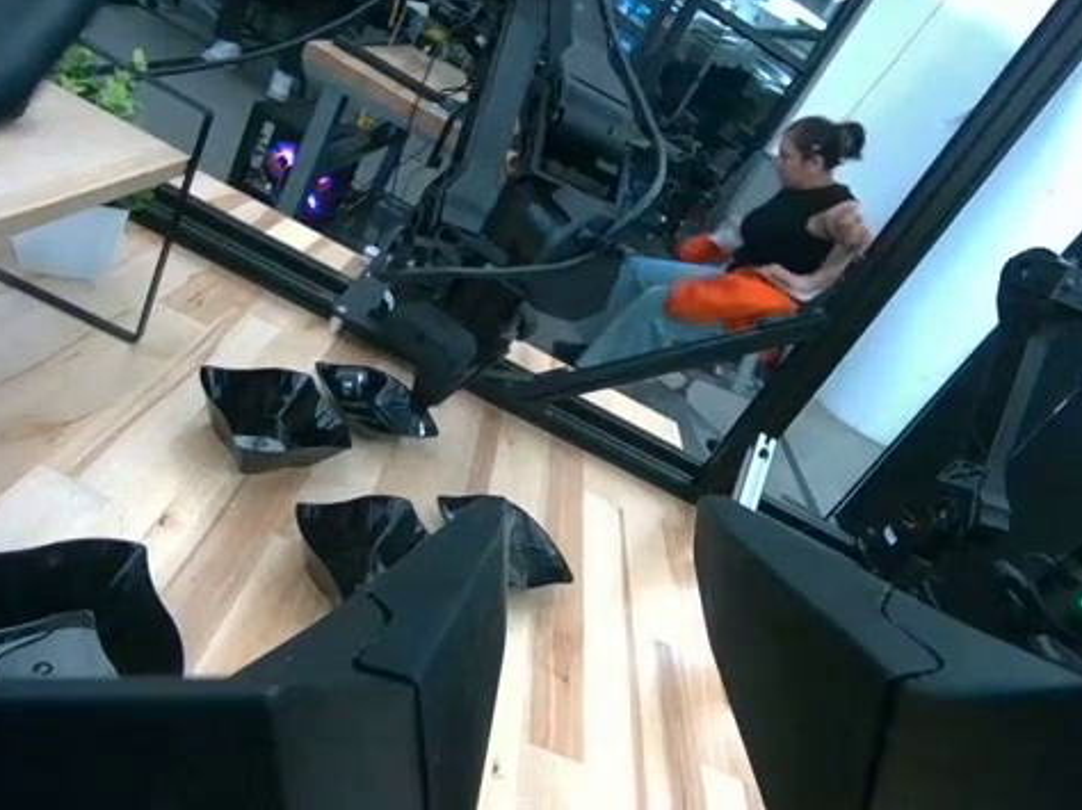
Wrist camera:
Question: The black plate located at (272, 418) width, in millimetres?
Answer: I'd put it at 83 millimetres.

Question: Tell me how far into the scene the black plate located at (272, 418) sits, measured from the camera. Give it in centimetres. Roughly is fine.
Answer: Somewhere near 53 centimetres.

